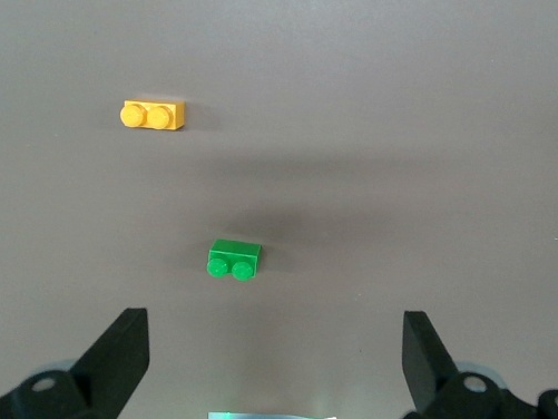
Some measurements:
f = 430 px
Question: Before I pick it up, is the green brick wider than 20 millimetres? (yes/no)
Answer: Yes

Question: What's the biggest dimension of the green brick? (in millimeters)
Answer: ~63 millimetres

